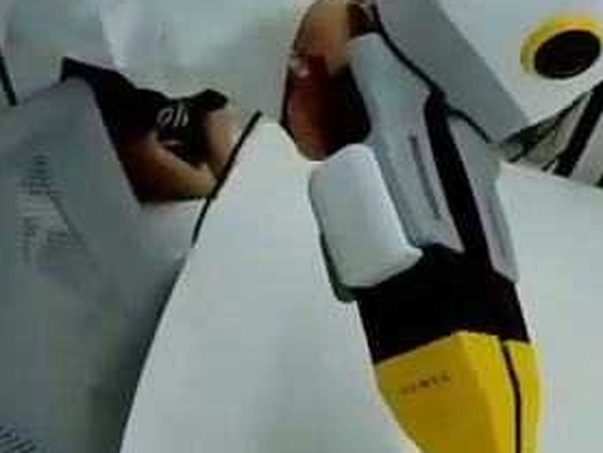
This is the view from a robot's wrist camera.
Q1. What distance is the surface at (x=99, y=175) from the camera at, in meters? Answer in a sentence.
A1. The surface at (x=99, y=175) is at a depth of 0.286 meters.

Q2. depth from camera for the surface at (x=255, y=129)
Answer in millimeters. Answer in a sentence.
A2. The surface at (x=255, y=129) appears at a camera distance of 538 millimeters.

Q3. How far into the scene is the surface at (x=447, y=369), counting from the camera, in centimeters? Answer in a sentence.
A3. In camera coordinates, the surface at (x=447, y=369) has a depth of 9.1 centimeters.

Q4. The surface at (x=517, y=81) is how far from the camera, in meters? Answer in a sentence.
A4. The depth of the surface at (x=517, y=81) is 0.131 meters.

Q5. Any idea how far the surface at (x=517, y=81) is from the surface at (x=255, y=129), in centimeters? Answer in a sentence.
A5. The straight-line distance between the surface at (x=517, y=81) and the surface at (x=255, y=129) is 42.9 centimeters.

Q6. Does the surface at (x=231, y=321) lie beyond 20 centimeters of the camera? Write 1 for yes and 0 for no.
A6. 1

